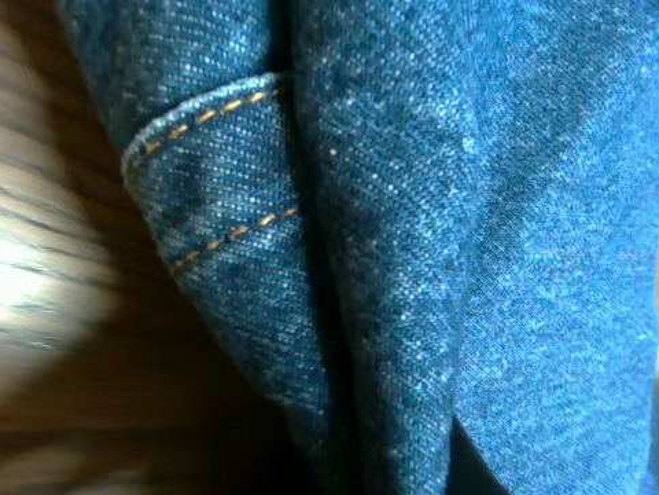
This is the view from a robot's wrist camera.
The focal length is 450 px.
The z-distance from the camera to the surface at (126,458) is 9.3cm.
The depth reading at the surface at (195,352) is 10.2cm.
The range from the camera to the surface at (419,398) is 6.3cm.
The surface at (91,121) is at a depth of 8.6cm.
